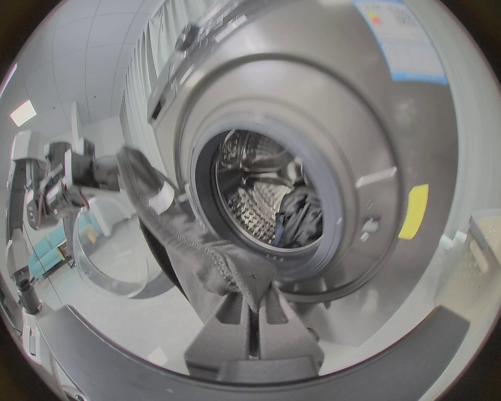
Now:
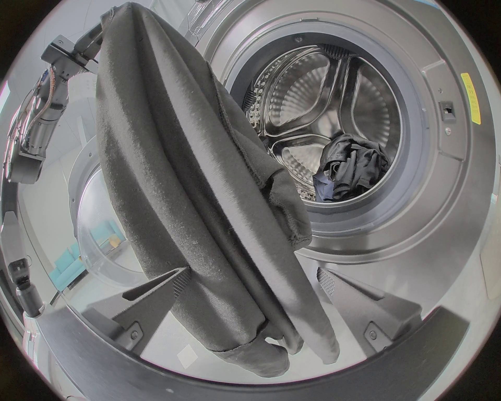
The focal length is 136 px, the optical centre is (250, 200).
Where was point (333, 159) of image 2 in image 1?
[287, 209]
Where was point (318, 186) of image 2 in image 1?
[277, 224]
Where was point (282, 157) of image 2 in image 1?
[254, 188]
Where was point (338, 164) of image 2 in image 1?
[289, 216]
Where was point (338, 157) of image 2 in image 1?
[291, 208]
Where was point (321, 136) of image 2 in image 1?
[286, 180]
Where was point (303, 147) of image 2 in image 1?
[271, 185]
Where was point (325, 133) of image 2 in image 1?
[292, 176]
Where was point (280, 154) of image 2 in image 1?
[252, 186]
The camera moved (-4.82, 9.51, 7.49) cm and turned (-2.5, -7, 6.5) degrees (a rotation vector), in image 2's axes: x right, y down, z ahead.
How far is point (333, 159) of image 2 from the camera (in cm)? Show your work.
In image 1: (287, 209)
Lens distortion: too large to triangulate
Estimated depth ≈ 28.3 cm
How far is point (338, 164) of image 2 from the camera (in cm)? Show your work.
In image 1: (289, 216)
Lens distortion: too large to triangulate
Estimated depth ≈ 27.9 cm
